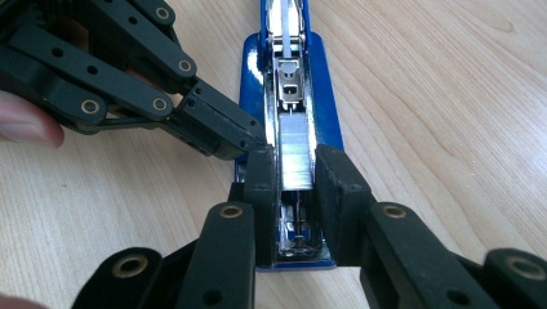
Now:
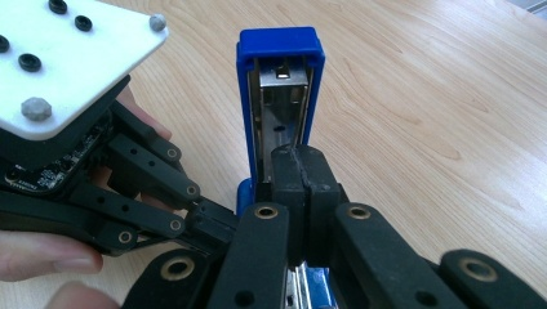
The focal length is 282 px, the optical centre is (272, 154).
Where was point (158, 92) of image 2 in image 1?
out of view
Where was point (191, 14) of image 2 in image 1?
out of view
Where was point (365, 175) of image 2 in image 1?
[395, 42]
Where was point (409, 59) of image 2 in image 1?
out of view
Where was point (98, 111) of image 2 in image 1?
out of view
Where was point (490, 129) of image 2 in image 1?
out of view
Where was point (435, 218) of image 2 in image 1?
[470, 91]
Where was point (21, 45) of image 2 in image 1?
out of view
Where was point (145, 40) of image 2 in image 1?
out of view
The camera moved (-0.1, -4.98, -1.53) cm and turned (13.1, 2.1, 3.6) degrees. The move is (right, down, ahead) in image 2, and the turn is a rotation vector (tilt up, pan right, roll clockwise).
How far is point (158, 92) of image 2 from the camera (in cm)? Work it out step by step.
Same point in image 1: out of view, so can't triangulate
Depth ≈ 25.3 cm
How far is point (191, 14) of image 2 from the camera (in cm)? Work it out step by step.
Same point in image 1: out of view, so can't triangulate
Depth ≈ 32.0 cm
